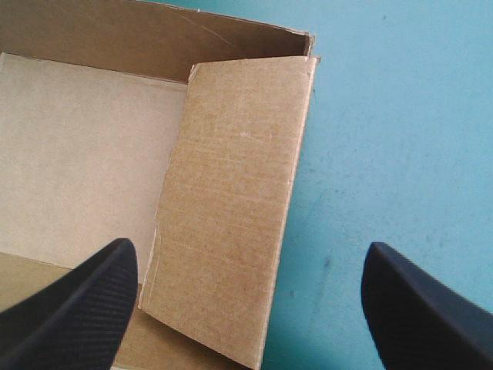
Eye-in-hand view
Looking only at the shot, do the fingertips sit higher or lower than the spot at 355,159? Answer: lower
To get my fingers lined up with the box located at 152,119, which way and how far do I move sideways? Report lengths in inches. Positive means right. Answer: -3.3
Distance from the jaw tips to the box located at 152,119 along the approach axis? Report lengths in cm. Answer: 22.9
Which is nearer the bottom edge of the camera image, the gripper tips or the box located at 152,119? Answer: the gripper tips
